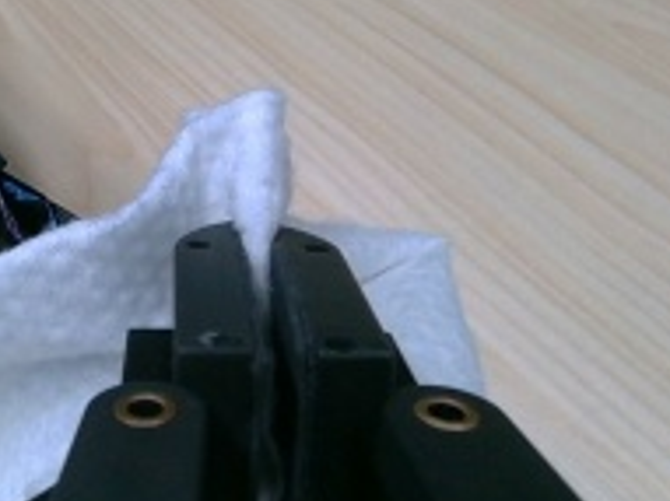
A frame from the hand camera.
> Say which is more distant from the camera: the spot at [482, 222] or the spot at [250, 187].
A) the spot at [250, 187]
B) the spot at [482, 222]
B) the spot at [482, 222]
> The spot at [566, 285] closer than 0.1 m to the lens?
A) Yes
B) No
B) No
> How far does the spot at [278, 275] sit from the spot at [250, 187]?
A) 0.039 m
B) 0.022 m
B) 0.022 m
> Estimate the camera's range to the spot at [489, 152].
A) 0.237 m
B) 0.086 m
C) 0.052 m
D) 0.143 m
A) 0.237 m
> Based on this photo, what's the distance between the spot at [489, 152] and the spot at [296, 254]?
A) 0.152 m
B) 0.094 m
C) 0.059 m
A) 0.152 m
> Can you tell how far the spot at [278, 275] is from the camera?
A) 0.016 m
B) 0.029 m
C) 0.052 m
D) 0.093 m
D) 0.093 m
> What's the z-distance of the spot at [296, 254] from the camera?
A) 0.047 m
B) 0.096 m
B) 0.096 m
